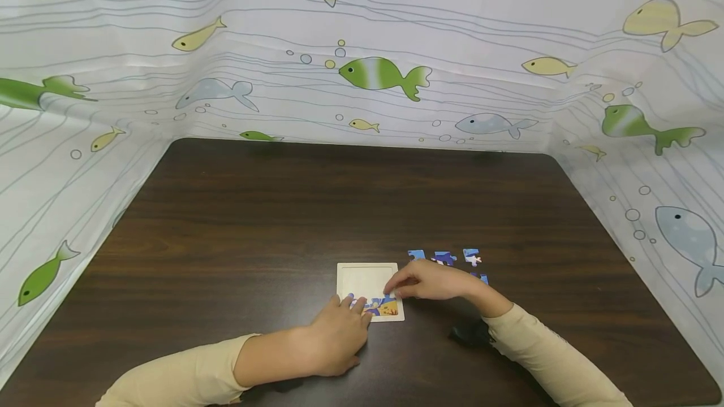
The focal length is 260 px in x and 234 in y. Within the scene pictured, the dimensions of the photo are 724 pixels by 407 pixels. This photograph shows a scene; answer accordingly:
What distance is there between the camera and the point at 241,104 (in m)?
0.556

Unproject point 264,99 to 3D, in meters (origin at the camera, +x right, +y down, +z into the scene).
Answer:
(-0.214, -0.239, 0.545)

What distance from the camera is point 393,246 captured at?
1.674 feet

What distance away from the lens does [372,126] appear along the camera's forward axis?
596 mm

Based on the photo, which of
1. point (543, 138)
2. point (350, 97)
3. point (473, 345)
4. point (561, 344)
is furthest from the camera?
point (543, 138)

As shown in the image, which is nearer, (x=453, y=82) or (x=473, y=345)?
(x=473, y=345)

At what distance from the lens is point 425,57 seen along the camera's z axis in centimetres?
46.4

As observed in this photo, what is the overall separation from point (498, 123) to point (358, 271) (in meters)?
0.457

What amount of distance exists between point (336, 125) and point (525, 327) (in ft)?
1.751

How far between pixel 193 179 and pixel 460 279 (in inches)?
22.70

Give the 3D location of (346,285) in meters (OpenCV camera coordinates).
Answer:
(-0.036, 0.157, 0.448)

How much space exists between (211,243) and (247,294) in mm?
129

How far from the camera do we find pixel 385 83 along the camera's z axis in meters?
0.520

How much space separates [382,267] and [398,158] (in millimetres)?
352

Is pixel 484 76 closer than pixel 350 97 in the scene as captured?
Yes

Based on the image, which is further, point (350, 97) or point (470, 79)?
point (350, 97)

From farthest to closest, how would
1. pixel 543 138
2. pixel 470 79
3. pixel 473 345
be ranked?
pixel 543 138 → pixel 470 79 → pixel 473 345

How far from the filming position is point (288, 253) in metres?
0.482

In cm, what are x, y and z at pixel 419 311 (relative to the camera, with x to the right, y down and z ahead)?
(8.8, 20.4, 44.3)

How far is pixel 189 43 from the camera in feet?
1.278

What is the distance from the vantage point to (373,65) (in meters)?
0.489

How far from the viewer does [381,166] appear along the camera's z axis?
0.666 meters

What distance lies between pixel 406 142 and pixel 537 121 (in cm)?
28.3
